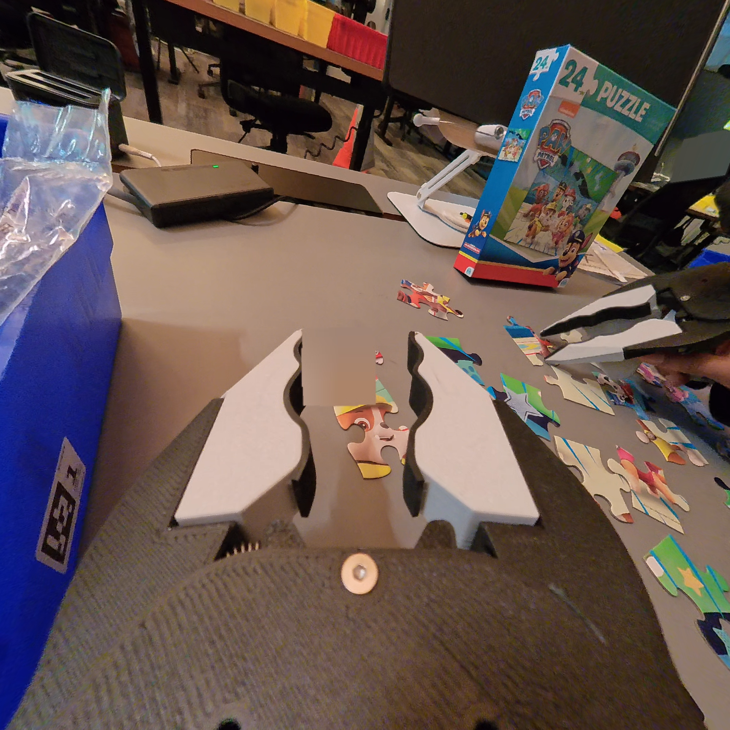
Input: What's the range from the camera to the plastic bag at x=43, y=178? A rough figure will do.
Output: 8 centimeters
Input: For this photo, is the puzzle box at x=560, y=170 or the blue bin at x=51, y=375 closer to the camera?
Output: the blue bin
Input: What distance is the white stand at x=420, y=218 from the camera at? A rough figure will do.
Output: 48 centimeters
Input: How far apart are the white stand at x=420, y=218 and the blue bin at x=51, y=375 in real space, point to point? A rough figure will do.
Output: 49 centimeters
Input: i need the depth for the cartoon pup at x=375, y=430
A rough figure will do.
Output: 21 centimeters
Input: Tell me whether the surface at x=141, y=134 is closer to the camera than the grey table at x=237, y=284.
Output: no
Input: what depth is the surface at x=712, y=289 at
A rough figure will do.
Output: 26 centimeters
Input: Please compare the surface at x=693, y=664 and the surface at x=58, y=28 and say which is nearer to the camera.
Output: the surface at x=693, y=664
